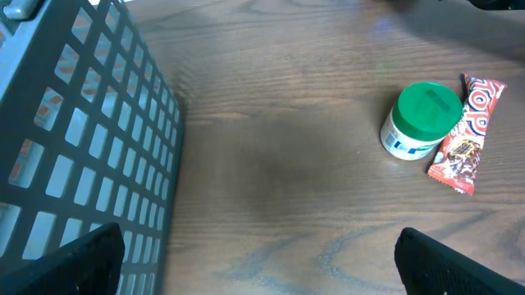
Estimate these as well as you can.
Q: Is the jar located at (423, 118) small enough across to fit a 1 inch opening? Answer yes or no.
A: no
